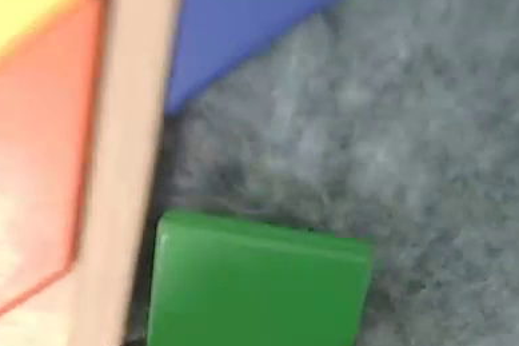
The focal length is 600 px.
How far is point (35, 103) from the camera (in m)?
0.105
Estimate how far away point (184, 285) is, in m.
0.110
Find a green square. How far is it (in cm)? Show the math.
Pixel: (259, 302)
Endpoints: (151, 303), (356, 335)
Span in pixels = √((356 - 151)² + (335 - 303)²) = 207 px
Physical span ≈ 3.9 cm
Depth = focal length · physical span / span in pixels = 600 · 3.9 / 207 = 11.3 cm
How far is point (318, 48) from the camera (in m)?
0.110
